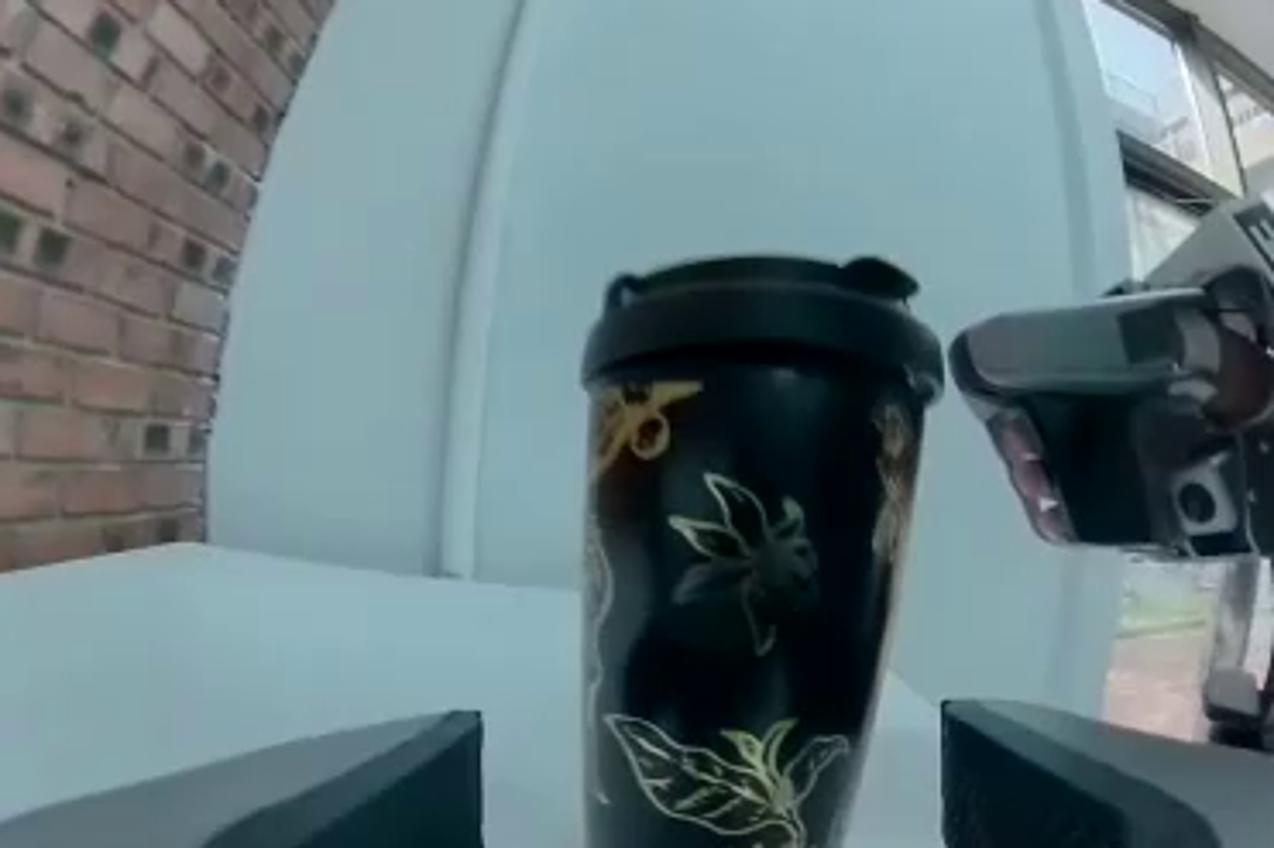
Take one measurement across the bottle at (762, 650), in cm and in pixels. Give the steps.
True span: about 6.3 cm
Edge pixels: (585, 650), (884, 650)
Span in the image = 884 - 585 = 299 px
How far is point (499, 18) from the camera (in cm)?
60.5
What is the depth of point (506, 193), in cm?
60.7
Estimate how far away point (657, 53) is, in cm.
63.0
